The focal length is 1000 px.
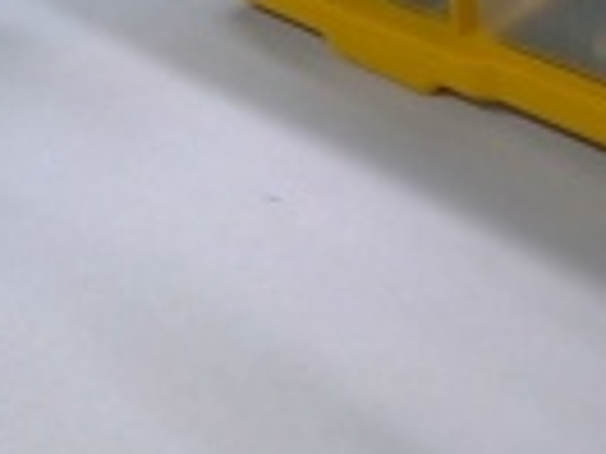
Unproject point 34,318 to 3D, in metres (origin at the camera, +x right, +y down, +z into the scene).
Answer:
(-0.081, 0.028, 0.306)

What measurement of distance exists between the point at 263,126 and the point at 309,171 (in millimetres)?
36

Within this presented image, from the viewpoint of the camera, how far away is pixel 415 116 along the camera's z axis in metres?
0.36

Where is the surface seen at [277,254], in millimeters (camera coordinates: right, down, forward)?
(-7, 9, 310)

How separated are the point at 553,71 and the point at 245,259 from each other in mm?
117

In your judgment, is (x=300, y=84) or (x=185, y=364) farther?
(x=300, y=84)

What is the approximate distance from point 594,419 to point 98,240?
170 millimetres

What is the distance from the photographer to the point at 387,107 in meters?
0.36

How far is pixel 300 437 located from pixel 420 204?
0.10m

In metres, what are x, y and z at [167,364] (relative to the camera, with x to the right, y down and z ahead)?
(-0.037, 0.039, 0.282)

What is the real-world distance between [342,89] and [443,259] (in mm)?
106

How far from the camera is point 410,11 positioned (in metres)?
0.36

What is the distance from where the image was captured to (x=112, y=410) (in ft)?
0.90

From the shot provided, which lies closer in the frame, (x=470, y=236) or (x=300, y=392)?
(x=300, y=392)

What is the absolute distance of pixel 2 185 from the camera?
365mm

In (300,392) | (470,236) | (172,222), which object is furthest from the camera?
(172,222)

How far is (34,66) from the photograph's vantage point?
431 millimetres

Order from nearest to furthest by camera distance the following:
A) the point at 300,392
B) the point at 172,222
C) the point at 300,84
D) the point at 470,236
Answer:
the point at 300,392 → the point at 470,236 → the point at 172,222 → the point at 300,84

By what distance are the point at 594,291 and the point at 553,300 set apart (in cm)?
1.2

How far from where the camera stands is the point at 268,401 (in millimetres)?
266

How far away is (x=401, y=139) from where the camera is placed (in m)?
0.35

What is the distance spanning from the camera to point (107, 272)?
0.32 m
